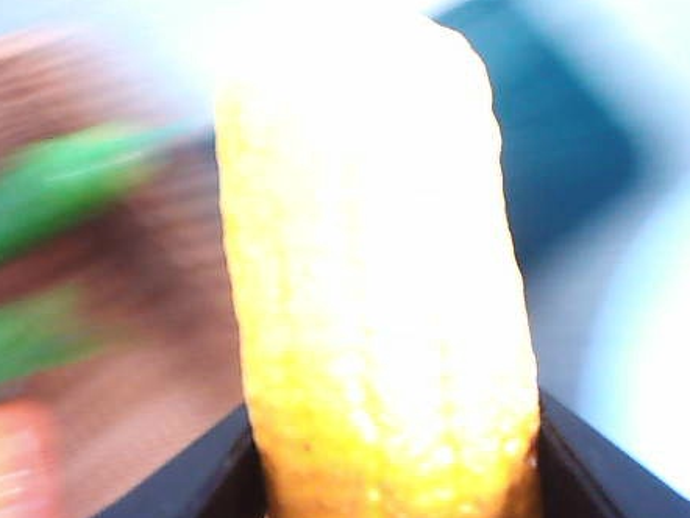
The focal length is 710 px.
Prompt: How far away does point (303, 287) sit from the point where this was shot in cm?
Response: 9.0 centimeters

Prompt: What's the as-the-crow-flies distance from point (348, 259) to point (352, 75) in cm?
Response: 2.4 centimeters

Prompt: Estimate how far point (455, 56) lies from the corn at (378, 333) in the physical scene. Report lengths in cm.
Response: 4.1 centimeters

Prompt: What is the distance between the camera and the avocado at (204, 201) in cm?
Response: I can't find the avocado in this picture.

